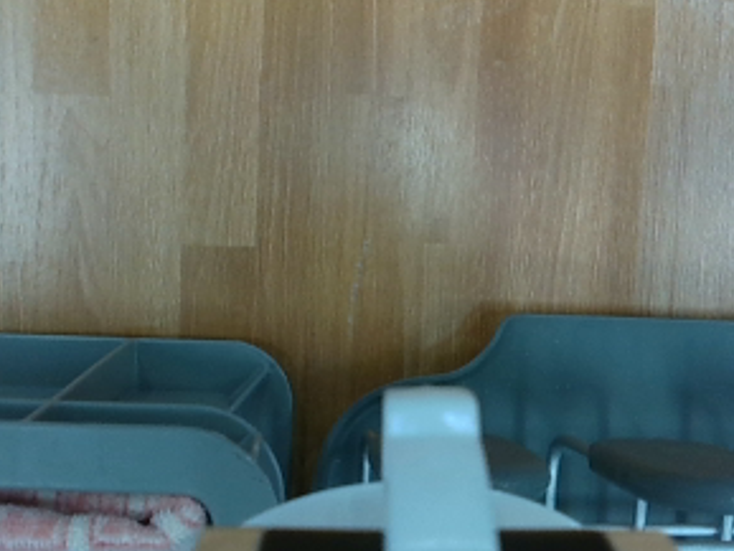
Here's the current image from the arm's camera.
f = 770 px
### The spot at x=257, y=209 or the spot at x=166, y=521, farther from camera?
The spot at x=257, y=209

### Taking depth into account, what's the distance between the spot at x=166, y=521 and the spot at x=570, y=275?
185 millimetres

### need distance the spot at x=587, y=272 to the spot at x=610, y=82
73 millimetres

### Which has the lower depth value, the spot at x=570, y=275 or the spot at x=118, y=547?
The spot at x=118, y=547

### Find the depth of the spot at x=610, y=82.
295 millimetres

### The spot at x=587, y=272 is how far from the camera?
301 millimetres

